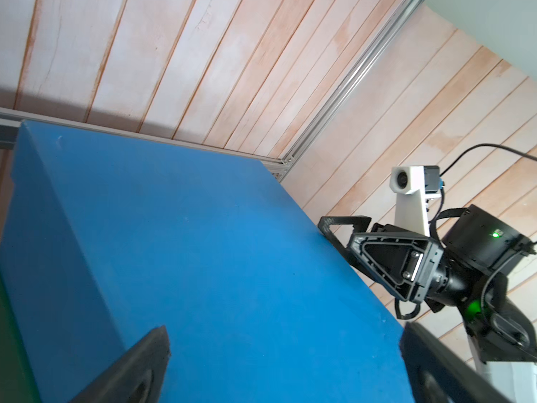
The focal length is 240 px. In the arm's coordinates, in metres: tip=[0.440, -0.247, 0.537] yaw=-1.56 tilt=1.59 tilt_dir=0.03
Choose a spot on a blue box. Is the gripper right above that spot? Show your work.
Blue box: pixel (152, 234)
Spot straight below the gripper: (225, 396)
Error right in the picture ≈ -0.069 m
Error up in the picture ≈ 0.062 m
Picture right, in the arm's axes = (cos(yaw), sin(yaw)) = (cos(-1.56), sin(-1.56)) = (0.011, -1.000)
Picture up, in the arm's axes = (-sin(yaw), cos(yaw)) = (1.000, 0.011)
Move = error right × picture right + error up × picture up = -0.069 × (0.011, -1.000) + 0.062 × (1.000, 0.011) = (0.061, 0.070) m
Target = tip + move = (0.440, -0.247) + (0.061, 0.070) = (0.501, -0.177) m
Distance to move = √(0.061² + 0.070²) = 0.093 m
Lined up (within 0.02 m)? 0.093 ≥ 0.02, so no
